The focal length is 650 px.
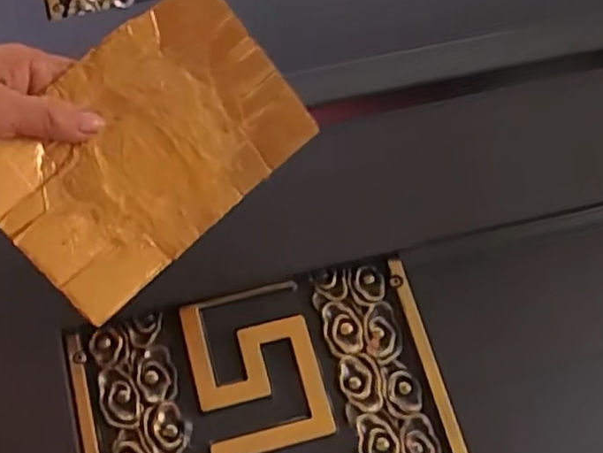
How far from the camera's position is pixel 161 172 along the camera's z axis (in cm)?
35.9

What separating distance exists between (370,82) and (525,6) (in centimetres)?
15.4

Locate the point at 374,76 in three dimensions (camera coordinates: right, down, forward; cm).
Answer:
(6.0, -12.6, 56.1)

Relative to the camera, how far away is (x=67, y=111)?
32.9cm

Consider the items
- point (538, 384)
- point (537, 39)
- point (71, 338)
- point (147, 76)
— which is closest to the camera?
point (147, 76)

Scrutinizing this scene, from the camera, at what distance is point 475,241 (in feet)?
1.78

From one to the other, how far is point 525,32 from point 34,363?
574 mm

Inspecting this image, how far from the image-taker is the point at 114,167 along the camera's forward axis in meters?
0.35

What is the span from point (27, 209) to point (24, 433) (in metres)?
0.43

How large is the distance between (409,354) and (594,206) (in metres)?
0.20

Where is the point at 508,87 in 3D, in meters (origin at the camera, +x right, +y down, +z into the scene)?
(0.175, -0.118, 0.580)

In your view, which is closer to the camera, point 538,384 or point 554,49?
point 538,384

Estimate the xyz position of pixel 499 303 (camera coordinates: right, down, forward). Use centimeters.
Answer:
(15.9, 6.3, 54.0)

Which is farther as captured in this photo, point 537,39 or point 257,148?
point 537,39

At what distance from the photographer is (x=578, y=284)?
0.55 meters

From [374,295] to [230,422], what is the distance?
0.15 meters

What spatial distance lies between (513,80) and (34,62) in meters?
0.41

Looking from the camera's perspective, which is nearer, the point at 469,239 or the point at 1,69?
the point at 1,69

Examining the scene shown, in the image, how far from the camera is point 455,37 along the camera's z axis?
1.879 feet

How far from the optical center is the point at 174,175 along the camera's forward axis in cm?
36.2

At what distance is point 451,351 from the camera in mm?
526

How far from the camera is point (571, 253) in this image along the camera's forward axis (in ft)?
1.81

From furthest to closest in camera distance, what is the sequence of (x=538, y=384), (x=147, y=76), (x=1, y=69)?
(x=538, y=384), (x=147, y=76), (x=1, y=69)
